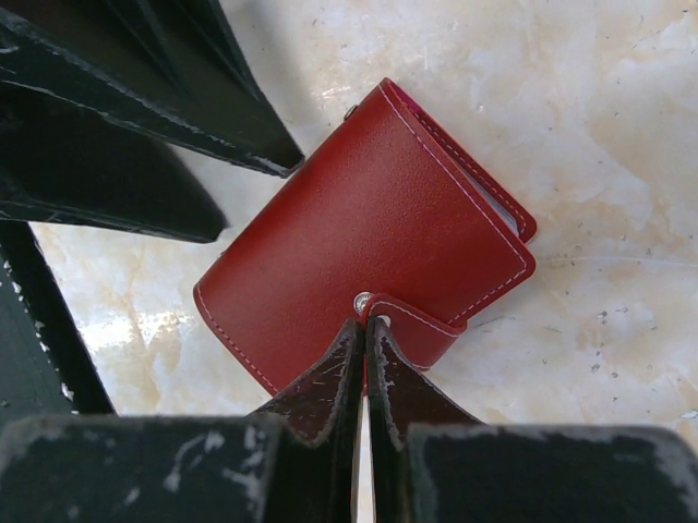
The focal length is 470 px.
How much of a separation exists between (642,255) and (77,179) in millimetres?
188

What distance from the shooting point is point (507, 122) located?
0.504 ft

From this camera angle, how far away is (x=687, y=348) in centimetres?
16.0

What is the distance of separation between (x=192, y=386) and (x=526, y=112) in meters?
0.18

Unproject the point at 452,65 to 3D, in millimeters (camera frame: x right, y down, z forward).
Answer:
(34, -64, 153)

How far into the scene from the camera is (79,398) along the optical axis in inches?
9.22

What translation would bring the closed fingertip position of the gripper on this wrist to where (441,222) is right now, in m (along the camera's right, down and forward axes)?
(0.023, -0.033, -0.007)

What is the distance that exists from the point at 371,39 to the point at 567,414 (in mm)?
156

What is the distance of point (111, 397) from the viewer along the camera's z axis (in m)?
0.23

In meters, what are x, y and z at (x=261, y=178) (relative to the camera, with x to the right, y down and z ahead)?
(-0.033, -0.031, 0.180)

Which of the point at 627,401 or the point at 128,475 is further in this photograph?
the point at 627,401

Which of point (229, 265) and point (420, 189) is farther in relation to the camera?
point (229, 265)

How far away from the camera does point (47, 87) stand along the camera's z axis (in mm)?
105

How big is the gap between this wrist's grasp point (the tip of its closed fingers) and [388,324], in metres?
0.008

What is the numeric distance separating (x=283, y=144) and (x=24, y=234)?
0.477ft

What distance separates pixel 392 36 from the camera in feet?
0.51

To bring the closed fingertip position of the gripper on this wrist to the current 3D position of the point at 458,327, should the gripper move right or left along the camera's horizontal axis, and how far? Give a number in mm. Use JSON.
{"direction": "right", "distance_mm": 30}

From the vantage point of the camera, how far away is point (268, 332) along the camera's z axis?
0.550 feet

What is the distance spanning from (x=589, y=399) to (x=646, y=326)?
0.04 metres

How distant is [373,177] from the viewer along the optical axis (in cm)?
14.5

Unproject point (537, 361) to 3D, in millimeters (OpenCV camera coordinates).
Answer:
(72, 38, 175)

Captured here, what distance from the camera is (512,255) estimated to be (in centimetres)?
14.0

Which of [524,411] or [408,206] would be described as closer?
[408,206]

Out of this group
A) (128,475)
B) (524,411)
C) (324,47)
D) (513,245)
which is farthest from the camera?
(524,411)

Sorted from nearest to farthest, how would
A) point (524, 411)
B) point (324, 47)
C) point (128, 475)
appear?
1. point (128, 475)
2. point (324, 47)
3. point (524, 411)

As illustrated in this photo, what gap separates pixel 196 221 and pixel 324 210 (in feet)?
0.18

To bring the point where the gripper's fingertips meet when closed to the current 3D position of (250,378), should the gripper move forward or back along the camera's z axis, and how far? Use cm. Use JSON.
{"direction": "forward", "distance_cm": 5.9}
